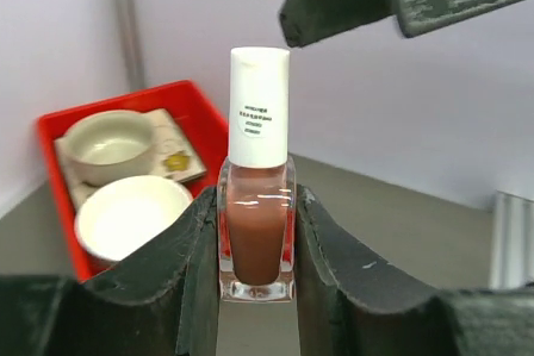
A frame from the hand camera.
[request] Figure out whether the red tray located at (203, 124) or the bottle located at (255, 185) is nearer the camera.
[reply] bottle
[request] For a 5 cm opening, is the bottle located at (255, 185) narrow enough? (yes/no)
[reply] yes
[request] Figure out the length of the bottle located at (255, 185). (in centimetres) Just the number.
[reply] 6.9
